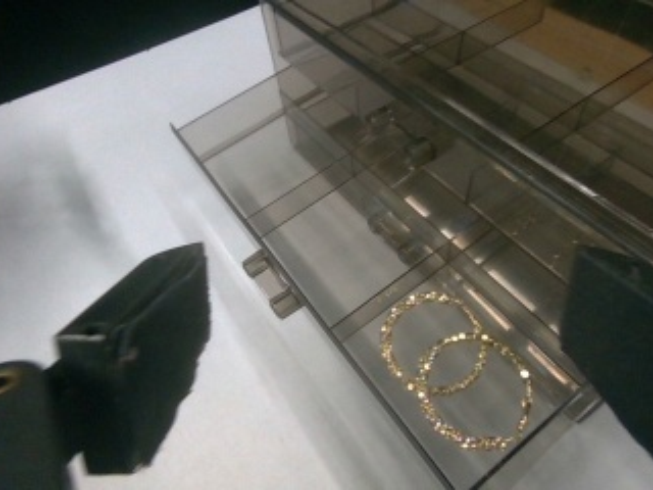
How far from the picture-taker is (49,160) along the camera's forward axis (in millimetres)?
332

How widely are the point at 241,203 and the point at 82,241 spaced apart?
102mm

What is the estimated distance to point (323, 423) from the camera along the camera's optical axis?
0.20 m

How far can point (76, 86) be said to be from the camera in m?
0.39

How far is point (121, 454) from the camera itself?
6.4 cm

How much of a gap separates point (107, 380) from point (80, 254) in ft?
0.81

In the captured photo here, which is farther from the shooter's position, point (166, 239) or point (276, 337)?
point (166, 239)

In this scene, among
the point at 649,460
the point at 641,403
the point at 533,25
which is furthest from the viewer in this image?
the point at 533,25

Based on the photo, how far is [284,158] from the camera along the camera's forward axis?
1.000 ft

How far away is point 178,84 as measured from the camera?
1.221 feet

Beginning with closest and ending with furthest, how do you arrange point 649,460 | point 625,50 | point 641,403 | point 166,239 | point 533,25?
point 641,403 < point 649,460 < point 625,50 < point 533,25 < point 166,239

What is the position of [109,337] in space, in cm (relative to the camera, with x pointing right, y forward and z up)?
(-3.0, 6.2, -1.3)

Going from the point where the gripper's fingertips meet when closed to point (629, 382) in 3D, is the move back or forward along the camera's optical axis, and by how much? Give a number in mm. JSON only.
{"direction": "back", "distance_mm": 40}

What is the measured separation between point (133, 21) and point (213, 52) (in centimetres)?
10.2

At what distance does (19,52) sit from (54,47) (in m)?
0.03

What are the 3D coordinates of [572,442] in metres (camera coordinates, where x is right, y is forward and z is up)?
(0.104, 0.184, -0.084)

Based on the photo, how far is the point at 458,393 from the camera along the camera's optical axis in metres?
0.20

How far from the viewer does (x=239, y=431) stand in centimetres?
20.3

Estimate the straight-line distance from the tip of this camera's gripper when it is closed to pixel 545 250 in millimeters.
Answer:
72

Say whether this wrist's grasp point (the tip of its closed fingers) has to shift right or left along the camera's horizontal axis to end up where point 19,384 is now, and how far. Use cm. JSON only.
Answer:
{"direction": "left", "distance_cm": 5.2}

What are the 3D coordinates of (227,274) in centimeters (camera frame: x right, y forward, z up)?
(-5.6, 25.5, -1.7)

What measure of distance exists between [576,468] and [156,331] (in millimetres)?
186

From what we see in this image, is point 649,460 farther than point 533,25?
No

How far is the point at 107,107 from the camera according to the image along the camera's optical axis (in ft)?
1.19

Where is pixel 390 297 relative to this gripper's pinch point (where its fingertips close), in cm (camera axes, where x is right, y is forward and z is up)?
(2.1, 11.7, -2.1)

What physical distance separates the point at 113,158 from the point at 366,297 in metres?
0.22
